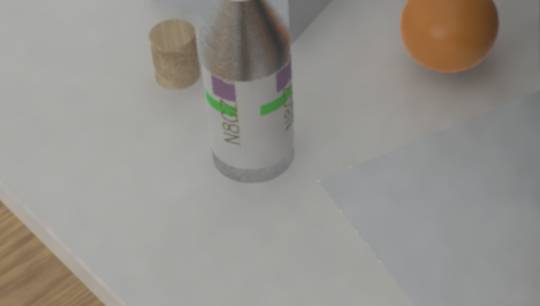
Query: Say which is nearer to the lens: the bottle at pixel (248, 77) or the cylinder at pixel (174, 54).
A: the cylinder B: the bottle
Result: B
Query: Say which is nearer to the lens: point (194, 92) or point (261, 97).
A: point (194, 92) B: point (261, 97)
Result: B
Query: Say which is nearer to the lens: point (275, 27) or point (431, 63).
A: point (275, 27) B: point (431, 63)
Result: A
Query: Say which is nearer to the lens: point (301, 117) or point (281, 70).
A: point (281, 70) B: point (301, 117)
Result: A
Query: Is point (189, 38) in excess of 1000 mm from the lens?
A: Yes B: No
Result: B
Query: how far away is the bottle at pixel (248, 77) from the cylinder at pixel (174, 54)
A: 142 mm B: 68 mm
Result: A
